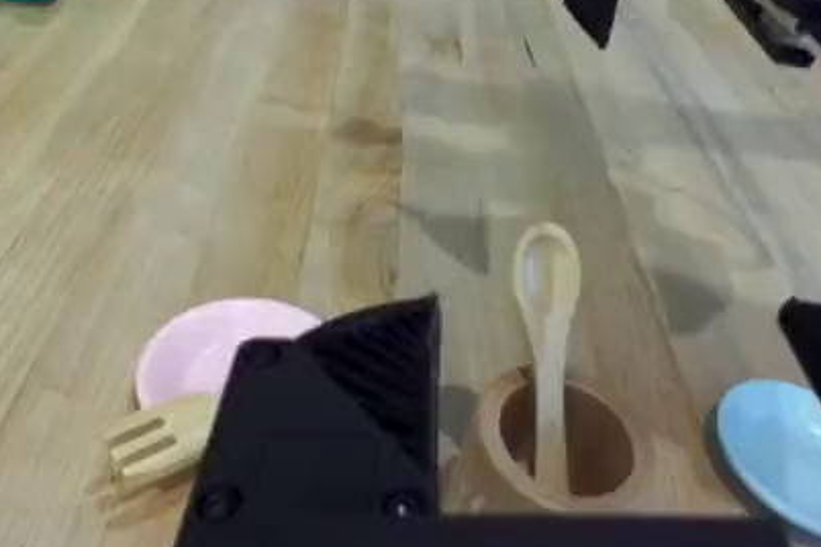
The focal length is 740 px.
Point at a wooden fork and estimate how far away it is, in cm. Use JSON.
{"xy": [158, 437], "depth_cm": 24.5}
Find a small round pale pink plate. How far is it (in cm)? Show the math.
Location: (186, 360)
Edges: (136, 397), (274, 301)
Apparent span = sqrt((274 - 136)**2 + (397 - 301)**2) = 168 px
True span ~ 6.8 cm
Distance from the camera = focal length * true span / apparent span = 740 * 6.8 / 168 = 30.0 cm
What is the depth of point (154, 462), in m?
0.24
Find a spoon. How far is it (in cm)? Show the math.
Location: (548, 266)
Edges: (535, 458), (550, 224)
Apparent span = sqrt((550 - 535)**2 + (458 - 224)**2) = 234 px
True span ~ 7.7 cm
Distance from the camera = focal length * true span / apparent span = 740 * 7.7 / 234 = 24.4 cm
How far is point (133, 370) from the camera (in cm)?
28.4
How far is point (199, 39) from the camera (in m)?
0.50
